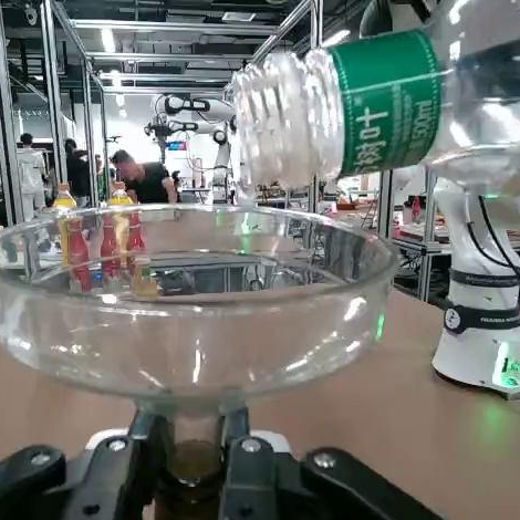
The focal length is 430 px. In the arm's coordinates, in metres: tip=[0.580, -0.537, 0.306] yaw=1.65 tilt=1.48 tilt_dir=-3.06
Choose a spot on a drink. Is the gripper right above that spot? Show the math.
Drink: pixel (390, 102)
Where the gripper would land: below the image
Gap right in the image ≈ 0.086 m
Gap up in the image ≈ 0.059 m
Image right, in the arm's axes = (cos(yaw), sin(yaw)) = (cos(1.65), sin(1.65)) = (-0.079, 0.997)
Image up, in the arm's axes = (-sin(yaw), cos(yaw)) = (-0.997, -0.079)
Move = gap right · image right + gap up · image up = 0.086 · (-0.079, 0.997) + 0.059 · (-0.997, -0.079) = (-0.066, 0.081) m
Target = tip + move = (0.580, -0.537) + (-0.066, 0.081) = (0.514, -0.456) m
Distance to move = √((-0.066)² + 0.081²) = 0.104 m
Lined up (within 0.02 m)? 0.104 ≥ 0.02, so no
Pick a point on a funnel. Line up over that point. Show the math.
Funnel: pixel (185, 350)
Where the gripper would land: below the image
Gap right in the image ≈ 0.002 m
Gap up in the image ≈ -0.052 m (measured in the arm's xy plane; from this camera angle, the point appears above the landing spot)
Image right, in the arm's axes = (cos(yaw), sin(yaw)) = (cos(1.65), sin(1.65)) = (-0.079, 0.997)
Image up, in the arm's axes = (-sin(yaw), cos(yaw)) = (-0.997, -0.079)
Move = gap right · image right + gap up · image up = 0.002 · (-0.079, 0.997) + (-0.052) · (-0.997, -0.079) = (0.052, 0.006) m
Target = tip + move = (0.580, -0.537) + (0.052, 0.006) = (0.632, -0.531) m
Distance to move = √(0.052² + 0.006²) = 0.052 m
Lined up already (within 0.02 m)? 0.052 ≥ 0.02, so no
